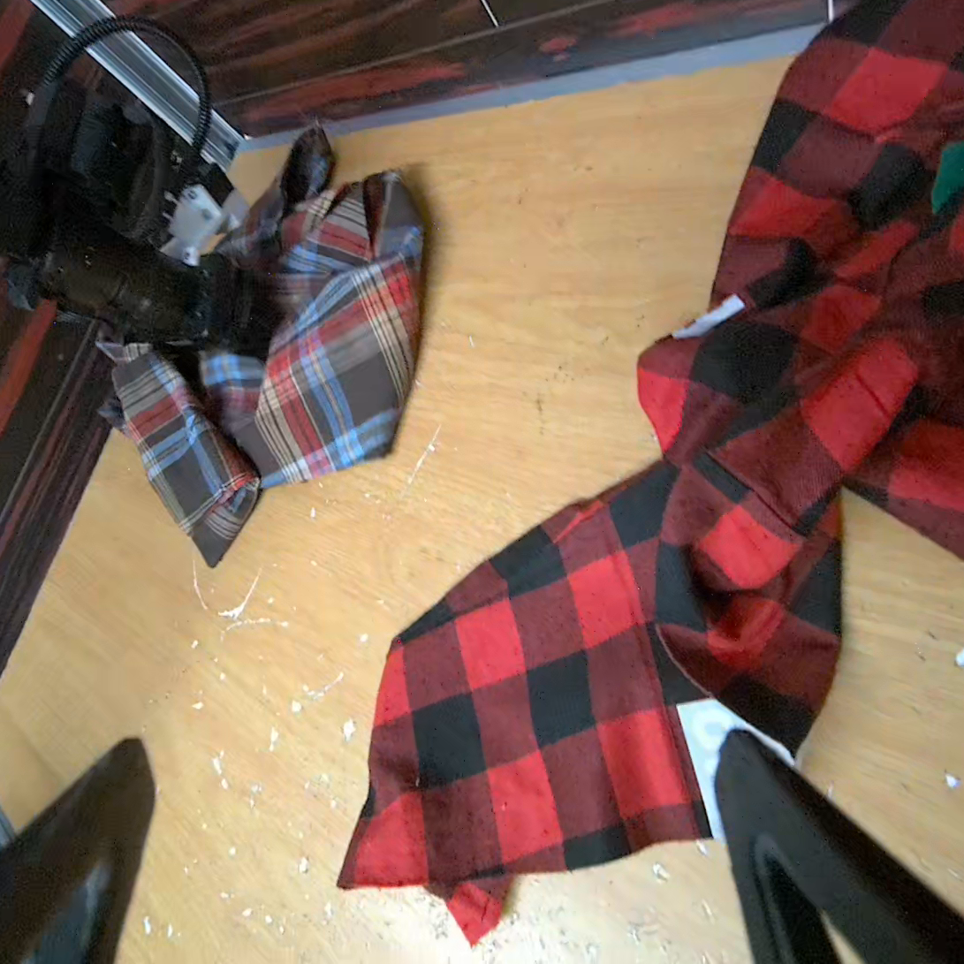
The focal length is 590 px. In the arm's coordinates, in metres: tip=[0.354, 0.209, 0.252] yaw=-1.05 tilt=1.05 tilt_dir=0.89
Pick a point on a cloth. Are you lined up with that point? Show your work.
Cloth: at (283, 417)
Spot straight below the gripper: (687, 754)
Gap right in the picture: about -0.253 m
Gap up in the picture: about 0.225 m
Picture right, in the arm's axes = (cos(yaw), sin(yaw)) = (cos(-1.05), sin(-1.05)) = (0.498, -0.867)
Picture up, in the arm's axes = (-sin(yaw), cos(yaw)) = (0.867, 0.498)
Move = gap right * picture right + gap up * picture up = -0.253 * (0.498, -0.867) + 0.225 * (0.867, 0.498) = (0.069, 0.331) m
Goal = tip + move = (0.354, 0.209) + (0.069, 0.331) = (0.423, 0.540) m
Distance to move = sqrt(0.069^2 + 0.331^2) = 0.338 m
Lined up (within 0.02 m)? 0.338 >= 0.02, so no
